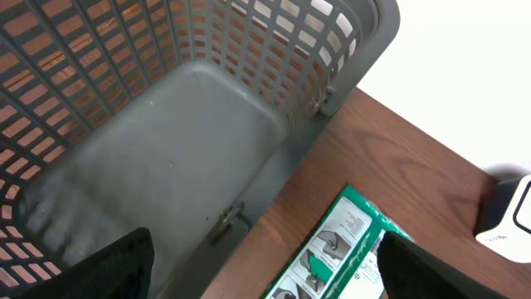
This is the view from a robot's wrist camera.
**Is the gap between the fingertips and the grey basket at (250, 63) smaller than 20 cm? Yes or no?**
no

